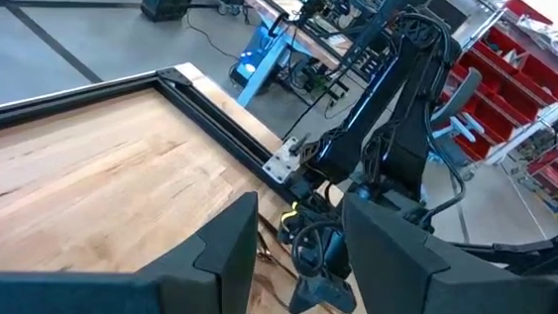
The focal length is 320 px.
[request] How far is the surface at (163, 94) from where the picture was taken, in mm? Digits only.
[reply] 651
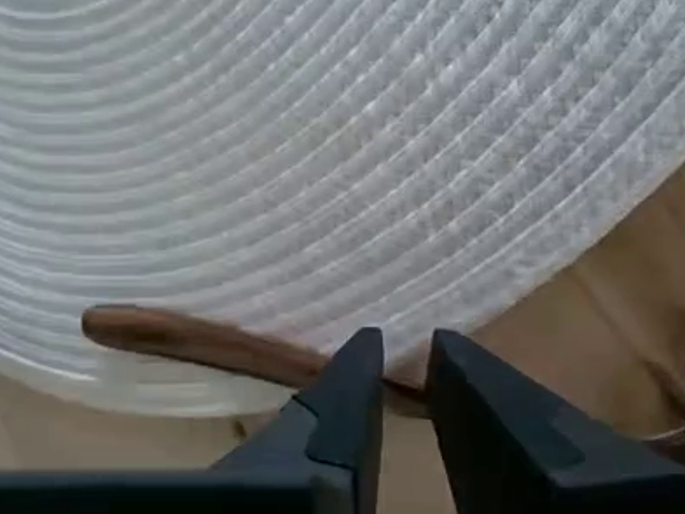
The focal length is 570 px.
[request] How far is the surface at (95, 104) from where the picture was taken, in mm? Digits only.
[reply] 146
